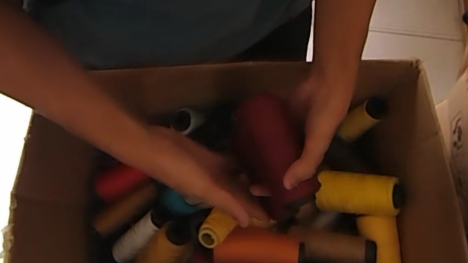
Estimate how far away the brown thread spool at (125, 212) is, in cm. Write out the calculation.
Edges: (95, 228), (157, 189)
Physical span ≈ 10.4 cm
Span in pixels = √((157 - 95)² + (228 - 189)²) = 73 px
Focal length ≈ 400 px
Depth = focal length × physical span / span in pixels = 400 × 10.4 / 73 = 57.0 cm
